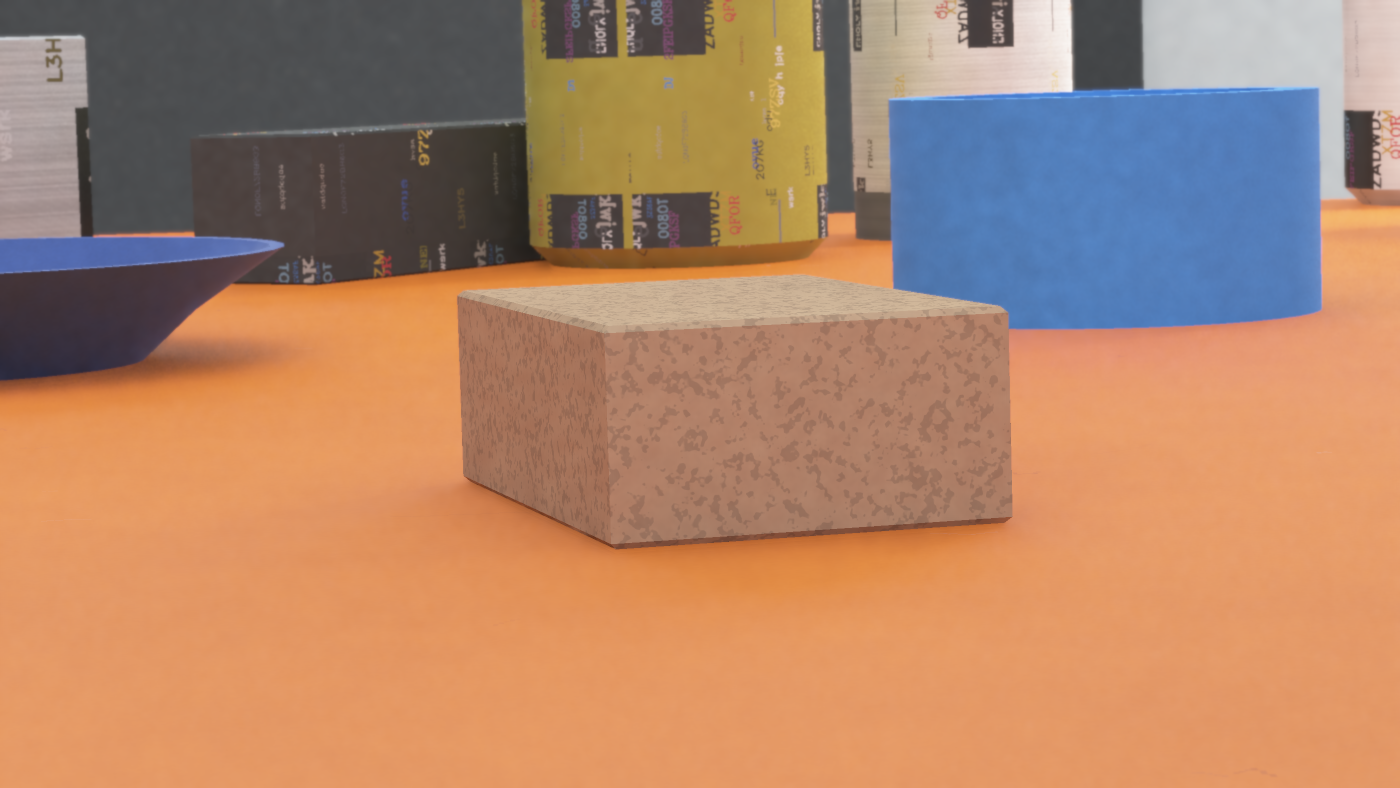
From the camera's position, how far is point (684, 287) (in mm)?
506

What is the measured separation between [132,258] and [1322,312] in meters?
0.259

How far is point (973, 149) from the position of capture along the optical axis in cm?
76.4

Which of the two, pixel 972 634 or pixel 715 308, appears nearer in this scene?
pixel 972 634

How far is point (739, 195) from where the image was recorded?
1.009m

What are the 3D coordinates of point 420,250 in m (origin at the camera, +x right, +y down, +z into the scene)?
(-0.078, -0.040, 1.019)

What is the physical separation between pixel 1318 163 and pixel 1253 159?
3.0 centimetres

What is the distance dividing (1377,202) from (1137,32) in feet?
6.786

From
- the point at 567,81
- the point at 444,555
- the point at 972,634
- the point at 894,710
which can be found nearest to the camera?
the point at 894,710

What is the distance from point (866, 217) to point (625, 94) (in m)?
0.147

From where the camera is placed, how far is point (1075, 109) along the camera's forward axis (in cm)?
75.3

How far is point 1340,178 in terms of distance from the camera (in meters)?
3.351

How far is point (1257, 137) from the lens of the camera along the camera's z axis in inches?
29.97

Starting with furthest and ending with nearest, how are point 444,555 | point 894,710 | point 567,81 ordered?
1. point 567,81
2. point 444,555
3. point 894,710

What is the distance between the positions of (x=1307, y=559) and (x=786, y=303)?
84 millimetres

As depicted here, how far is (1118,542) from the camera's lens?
43.5 centimetres

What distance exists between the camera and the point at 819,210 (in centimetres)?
103.3

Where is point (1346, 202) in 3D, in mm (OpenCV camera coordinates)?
(229, -68, 1289)

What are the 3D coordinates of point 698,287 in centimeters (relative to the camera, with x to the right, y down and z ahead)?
(0.0, -1.5, 50.5)

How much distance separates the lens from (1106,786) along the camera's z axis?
11.52 inches

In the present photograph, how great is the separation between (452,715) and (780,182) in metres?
0.690
